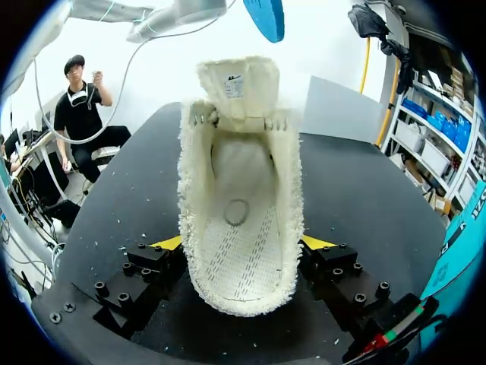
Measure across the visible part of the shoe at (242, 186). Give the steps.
Actual size ~ 7.8 cm
Opposite edges: (177, 190), (300, 184)
Apparent size = sqrt((300 - 177)**2 + (190 - 184)**2) = 123 px
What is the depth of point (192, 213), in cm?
9.1
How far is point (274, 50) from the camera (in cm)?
105.0
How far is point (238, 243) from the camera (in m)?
0.120
